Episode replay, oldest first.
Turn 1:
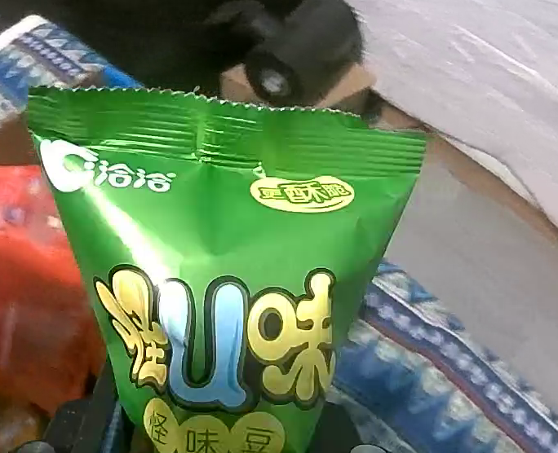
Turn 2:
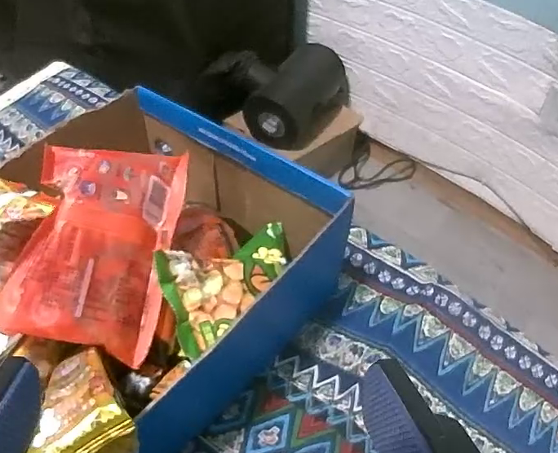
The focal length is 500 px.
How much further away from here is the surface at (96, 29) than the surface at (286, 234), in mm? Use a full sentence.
Relative to the surface at (286, 234), the surface at (96, 29) is further back by 242 millimetres.

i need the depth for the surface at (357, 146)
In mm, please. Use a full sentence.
The surface at (357, 146) lies at roughly 1079 millimetres from the camera.

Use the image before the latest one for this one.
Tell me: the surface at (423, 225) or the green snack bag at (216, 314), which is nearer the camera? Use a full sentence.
Between the surface at (423, 225) and the green snack bag at (216, 314), the one closer to the camera is the green snack bag at (216, 314).

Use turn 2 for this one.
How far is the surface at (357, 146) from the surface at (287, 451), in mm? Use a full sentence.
The surface at (287, 451) lies at a distance from the surface at (357, 146) of about 851 millimetres.

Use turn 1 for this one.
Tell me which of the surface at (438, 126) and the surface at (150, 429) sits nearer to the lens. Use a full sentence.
The nearer to the camera, of the surface at (438, 126) and the surface at (150, 429), is the surface at (150, 429).

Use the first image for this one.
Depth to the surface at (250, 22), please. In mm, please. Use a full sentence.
The surface at (250, 22) appears at a camera distance of 780 millimetres.

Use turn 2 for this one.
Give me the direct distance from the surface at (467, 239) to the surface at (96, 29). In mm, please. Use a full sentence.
The estimated distance from the surface at (96, 29) to the surface at (467, 239) is 751 millimetres.

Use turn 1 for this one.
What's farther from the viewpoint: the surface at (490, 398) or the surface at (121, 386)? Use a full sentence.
Of the surface at (490, 398) and the surface at (121, 386), the camera is farther from the surface at (490, 398).

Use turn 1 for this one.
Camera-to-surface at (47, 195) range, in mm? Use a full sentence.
Measured from the camera, the surface at (47, 195) is 243 millimetres away.

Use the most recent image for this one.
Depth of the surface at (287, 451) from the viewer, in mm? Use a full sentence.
From where the picture was taken, the surface at (287, 451) is about 308 millimetres away.

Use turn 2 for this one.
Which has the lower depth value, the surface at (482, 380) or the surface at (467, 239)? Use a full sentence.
Of the surface at (482, 380) and the surface at (467, 239), nearest the camera position is the surface at (482, 380).

